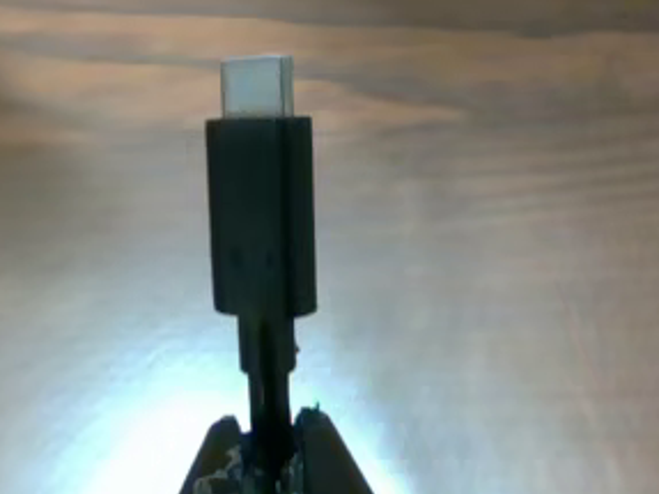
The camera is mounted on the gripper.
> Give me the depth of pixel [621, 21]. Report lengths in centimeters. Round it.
19
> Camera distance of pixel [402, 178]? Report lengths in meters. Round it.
0.20
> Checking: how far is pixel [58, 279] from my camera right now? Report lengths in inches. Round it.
8
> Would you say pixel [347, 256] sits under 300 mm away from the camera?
Yes
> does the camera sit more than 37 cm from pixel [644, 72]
No
